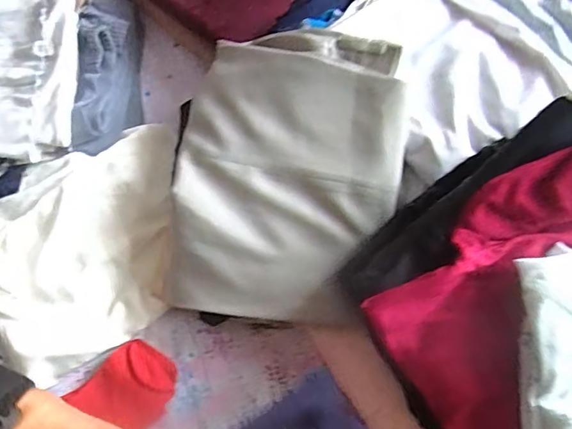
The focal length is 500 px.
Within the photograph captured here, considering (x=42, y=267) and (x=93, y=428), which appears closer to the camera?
(x=93, y=428)

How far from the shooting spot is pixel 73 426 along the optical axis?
0.991 ft

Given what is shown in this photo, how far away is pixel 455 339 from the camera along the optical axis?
432 millimetres

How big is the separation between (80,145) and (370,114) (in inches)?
14.56

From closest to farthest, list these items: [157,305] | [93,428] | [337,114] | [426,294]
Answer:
1. [93,428]
2. [426,294]
3. [337,114]
4. [157,305]

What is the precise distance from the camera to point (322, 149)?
552mm

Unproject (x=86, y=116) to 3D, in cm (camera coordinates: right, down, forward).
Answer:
(-25.1, -12.3, 63.1)

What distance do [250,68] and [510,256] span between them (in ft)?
1.147

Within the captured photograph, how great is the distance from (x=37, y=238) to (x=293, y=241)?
1.047 ft

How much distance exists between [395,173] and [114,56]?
0.409 m

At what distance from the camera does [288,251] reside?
53.5 cm

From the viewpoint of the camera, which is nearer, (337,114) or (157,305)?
(337,114)

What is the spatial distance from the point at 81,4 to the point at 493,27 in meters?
0.531

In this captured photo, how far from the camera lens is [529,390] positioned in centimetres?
40.9

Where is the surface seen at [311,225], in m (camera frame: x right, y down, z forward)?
(0.028, 0.012, 0.547)

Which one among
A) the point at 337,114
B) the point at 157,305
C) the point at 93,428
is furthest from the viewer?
the point at 157,305

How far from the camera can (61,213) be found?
0.617m

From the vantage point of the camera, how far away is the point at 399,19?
61.7 cm

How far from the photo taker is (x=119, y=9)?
2.249ft

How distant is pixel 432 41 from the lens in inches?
23.86

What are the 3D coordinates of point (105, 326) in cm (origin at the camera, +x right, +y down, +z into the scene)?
(-21.2, 13.1, 59.0)

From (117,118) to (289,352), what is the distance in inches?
14.60

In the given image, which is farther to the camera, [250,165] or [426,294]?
[250,165]
